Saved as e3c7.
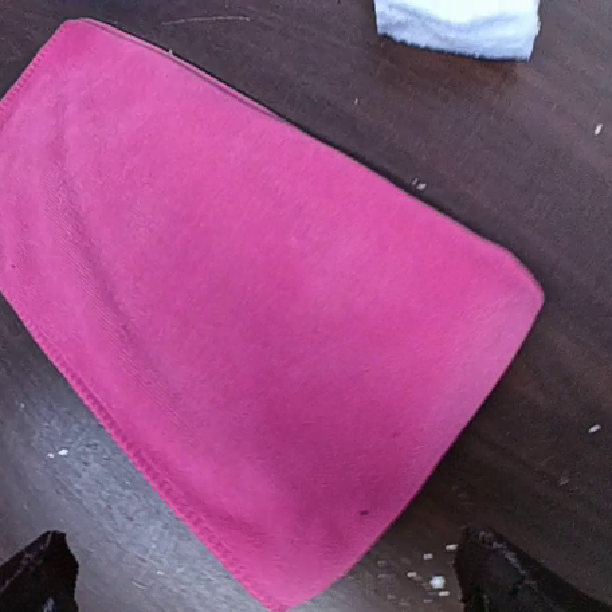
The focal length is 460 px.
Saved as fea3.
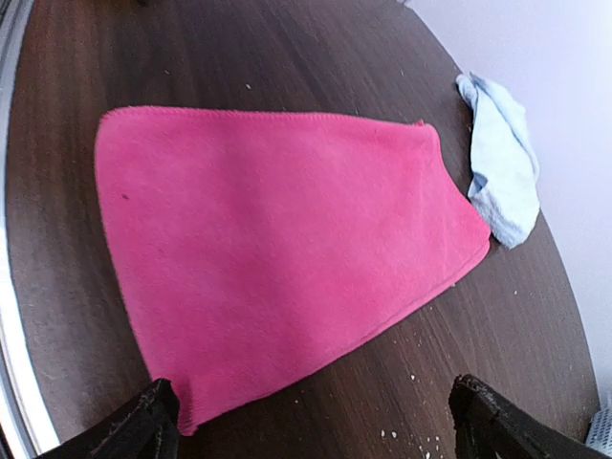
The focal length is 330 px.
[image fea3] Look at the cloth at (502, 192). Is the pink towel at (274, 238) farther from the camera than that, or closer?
closer
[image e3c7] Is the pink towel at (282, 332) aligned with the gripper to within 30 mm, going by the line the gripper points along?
Yes.
